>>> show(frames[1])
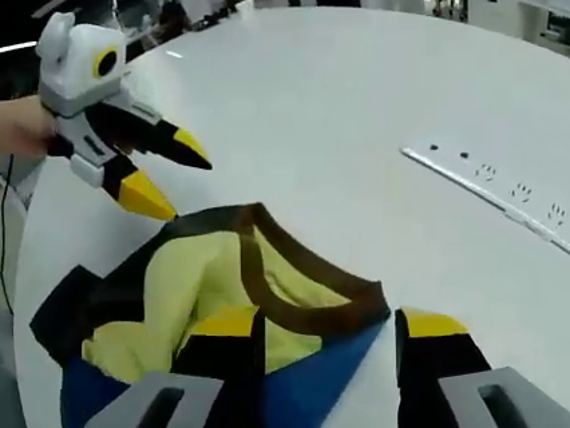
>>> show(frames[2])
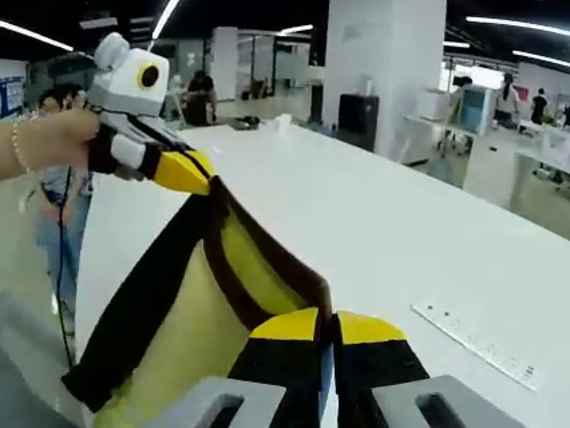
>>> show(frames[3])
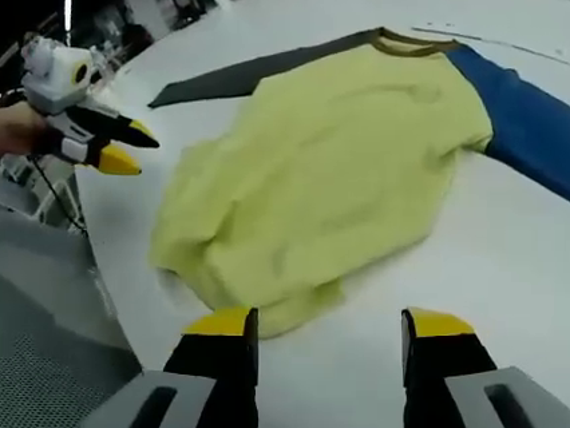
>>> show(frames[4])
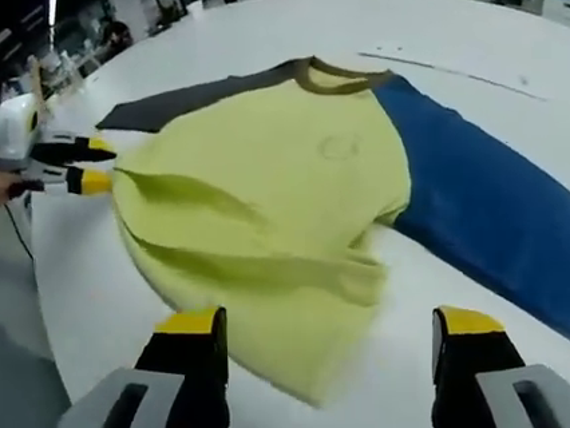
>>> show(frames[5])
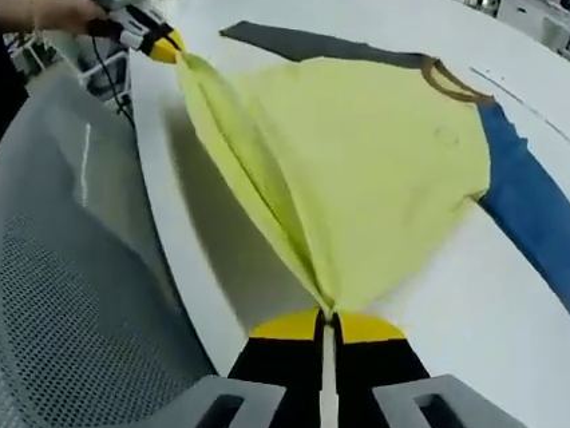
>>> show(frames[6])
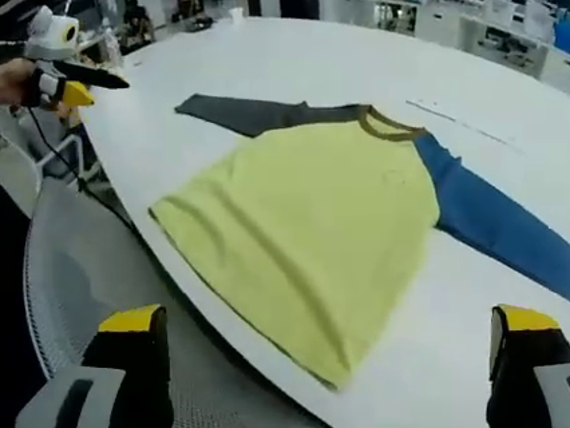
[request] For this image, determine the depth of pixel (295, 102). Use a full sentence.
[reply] The distance between the lens and pixel (295, 102) is 59.4 centimeters.
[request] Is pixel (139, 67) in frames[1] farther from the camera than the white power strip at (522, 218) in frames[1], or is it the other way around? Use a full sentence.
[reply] In terms of distance to the camera, between pixel (139, 67) in frames[1] and the white power strip at (522, 218) in frames[1] the larger belongs to pixel (139, 67) in frames[1].
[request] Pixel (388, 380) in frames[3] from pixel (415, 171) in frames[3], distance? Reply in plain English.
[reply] Straight-line distance, pixel (388, 380) in frames[3] to pixel (415, 171) in frames[3]: 14.1 centimeters.
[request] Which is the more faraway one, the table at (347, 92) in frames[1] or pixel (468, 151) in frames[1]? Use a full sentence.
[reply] Comparing the table at (347, 92) in frames[1] with pixel (468, 151) in frames[1], the object at greater depth is the table at (347, 92) in frames[1].
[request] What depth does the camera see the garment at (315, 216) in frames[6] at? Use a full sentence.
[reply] The distance from the camera to the garment at (315, 216) in frames[6] comes out to 37.4 centimeters.
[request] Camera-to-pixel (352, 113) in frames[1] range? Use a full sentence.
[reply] Seen from the camera, pixel (352, 113) in frames[1] lies at a depth of 33.6 centimeters.
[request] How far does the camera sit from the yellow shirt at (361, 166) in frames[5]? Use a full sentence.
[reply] The yellow shirt at (361, 166) in frames[5] sits 27.3 centimeters from the camera.
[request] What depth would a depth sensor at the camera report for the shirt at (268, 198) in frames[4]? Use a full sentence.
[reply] Measured from the camera, the shirt at (268, 198) in frames[4] is 22.7 centimeters away.
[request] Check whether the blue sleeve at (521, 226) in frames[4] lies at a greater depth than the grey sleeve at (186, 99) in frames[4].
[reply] nope
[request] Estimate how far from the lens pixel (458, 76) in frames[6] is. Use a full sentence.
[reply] Pixel (458, 76) in frames[6] sits 64.1 centimeters from the camera.
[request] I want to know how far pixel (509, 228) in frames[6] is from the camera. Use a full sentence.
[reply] The camera sees pixel (509, 228) in frames[6] at a depth of 30.6 centimeters.
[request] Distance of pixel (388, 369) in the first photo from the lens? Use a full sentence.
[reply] The distance from the camera to pixel (388, 369) in the first photo is 14.9 centimeters.
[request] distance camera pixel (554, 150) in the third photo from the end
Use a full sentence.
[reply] The depth of pixel (554, 150) in the third photo from the end is 17.4 centimeters.
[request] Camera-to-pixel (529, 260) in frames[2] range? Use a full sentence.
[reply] Relative to the camera, pixel (529, 260) in frames[2] sits at a depth of 50.7 centimeters.
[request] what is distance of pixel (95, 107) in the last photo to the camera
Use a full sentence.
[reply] Measured from the camera, pixel (95, 107) in the last photo is 81.1 centimeters away.
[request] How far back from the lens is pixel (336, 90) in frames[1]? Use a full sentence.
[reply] Pixel (336, 90) in frames[1] sits 38.5 centimeters from the camera.
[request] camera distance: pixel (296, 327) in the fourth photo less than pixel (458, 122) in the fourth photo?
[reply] yep
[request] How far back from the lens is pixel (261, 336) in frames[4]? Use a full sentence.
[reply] In camera coordinates, pixel (261, 336) in frames[4] has a depth of 16.0 centimeters.
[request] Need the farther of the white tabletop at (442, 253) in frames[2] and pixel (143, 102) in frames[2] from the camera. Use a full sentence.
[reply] Out of the white tabletop at (442, 253) in frames[2] and pixel (143, 102) in frames[2], the one further from the camera is the white tabletop at (442, 253) in frames[2].
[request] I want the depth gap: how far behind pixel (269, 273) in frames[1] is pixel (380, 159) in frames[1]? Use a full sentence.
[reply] The additional distance from the camera to pixel (380, 159) in frames[1], beyond pixel (269, 273) in frames[1], is 5.4 centimeters.
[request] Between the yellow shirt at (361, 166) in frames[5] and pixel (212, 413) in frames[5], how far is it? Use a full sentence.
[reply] Between pixel (212, 413) in frames[5] and the yellow shirt at (361, 166) in frames[5], the distance is 25.6 centimeters.
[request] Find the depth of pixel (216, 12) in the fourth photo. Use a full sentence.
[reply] The distance from the camera to pixel (216, 12) in the fourth photo comes out to 109.4 centimeters.
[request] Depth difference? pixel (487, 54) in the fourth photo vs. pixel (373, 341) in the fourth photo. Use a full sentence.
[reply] The difference in camera distance, pixel (487, 54) in the fourth photo minus pixel (373, 341) in the fourth photo, is 15.8 centimeters.
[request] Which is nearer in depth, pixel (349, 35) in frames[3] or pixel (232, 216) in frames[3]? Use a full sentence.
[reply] Between pixel (232, 216) in frames[3] and pixel (349, 35) in frames[3], the nearer to the camera turns out to be pixel (232, 216) in frames[3].
